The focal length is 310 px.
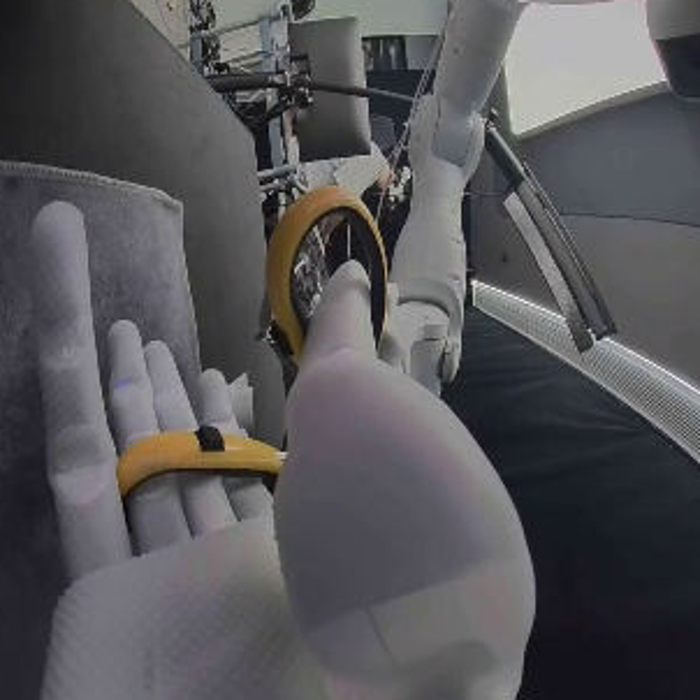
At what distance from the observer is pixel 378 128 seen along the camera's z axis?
2068 millimetres

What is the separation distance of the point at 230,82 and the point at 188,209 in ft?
1.934

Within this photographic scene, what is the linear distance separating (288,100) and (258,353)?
628 millimetres

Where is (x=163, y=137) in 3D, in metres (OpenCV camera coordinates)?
(-0.187, -0.181, 0.260)

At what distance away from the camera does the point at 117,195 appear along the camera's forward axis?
0.606 ft

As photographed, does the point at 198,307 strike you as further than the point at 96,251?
Yes

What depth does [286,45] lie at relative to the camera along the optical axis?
126.1cm

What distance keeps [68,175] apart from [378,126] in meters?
2.310

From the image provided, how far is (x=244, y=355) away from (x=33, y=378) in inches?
15.39

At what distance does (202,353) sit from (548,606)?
3.206 ft

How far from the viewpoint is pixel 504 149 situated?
0.704m

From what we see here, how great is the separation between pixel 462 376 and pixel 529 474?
2.674 ft

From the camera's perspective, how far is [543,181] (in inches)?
71.73

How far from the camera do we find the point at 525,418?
1464 millimetres

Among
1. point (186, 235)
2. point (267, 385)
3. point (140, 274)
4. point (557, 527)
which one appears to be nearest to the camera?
point (140, 274)

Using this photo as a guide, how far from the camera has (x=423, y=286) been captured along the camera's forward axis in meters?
0.401

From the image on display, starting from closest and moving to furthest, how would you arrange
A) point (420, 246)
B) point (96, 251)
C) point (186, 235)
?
point (96, 251)
point (186, 235)
point (420, 246)

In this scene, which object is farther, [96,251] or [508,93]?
[508,93]

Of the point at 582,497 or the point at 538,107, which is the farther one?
the point at 538,107

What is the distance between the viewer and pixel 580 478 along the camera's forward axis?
1.057 m

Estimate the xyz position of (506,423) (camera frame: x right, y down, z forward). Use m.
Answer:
(0.787, 0.280, 1.449)

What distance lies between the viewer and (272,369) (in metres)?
0.678

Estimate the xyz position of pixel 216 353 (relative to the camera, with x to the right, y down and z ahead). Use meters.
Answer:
(-0.173, 0.002, 0.381)
